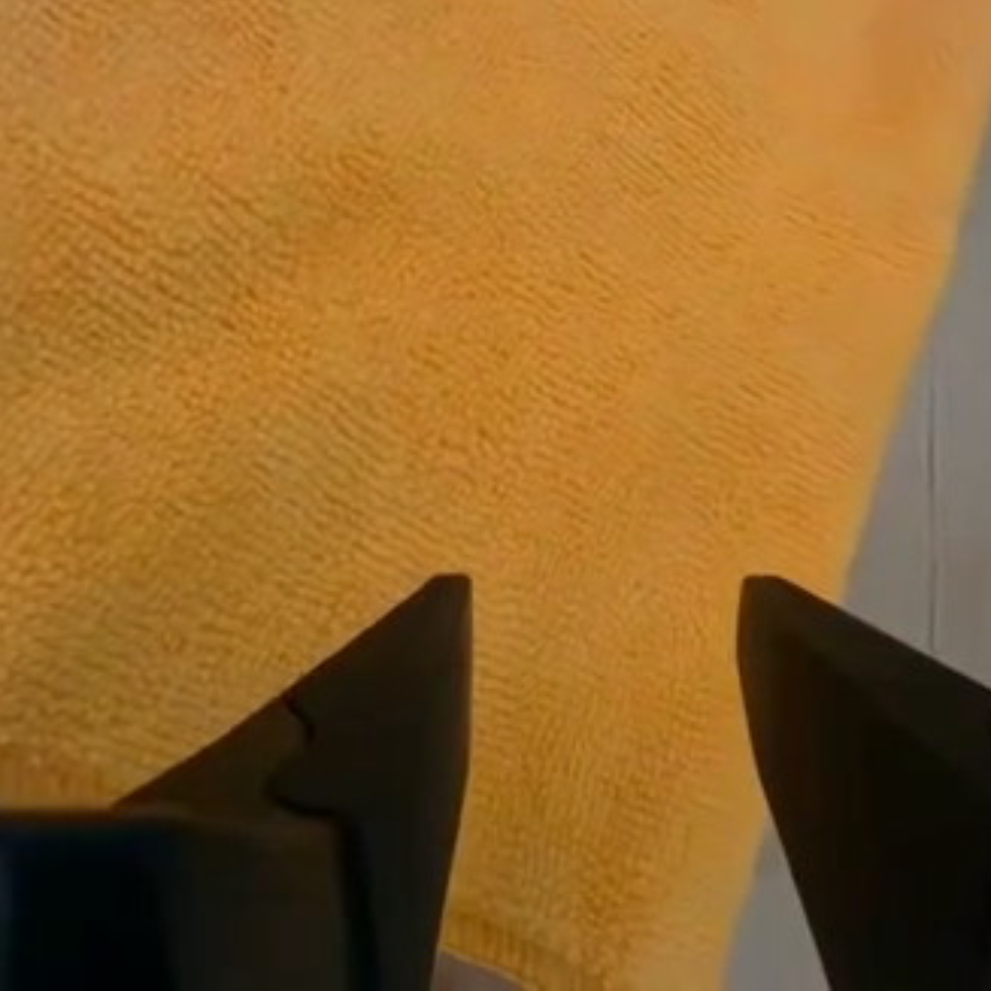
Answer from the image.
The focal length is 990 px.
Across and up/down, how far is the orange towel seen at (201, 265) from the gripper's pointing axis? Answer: left by 5.2 centimeters, up by 3.6 centimeters
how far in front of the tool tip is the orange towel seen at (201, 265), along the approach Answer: 2.9 centimeters
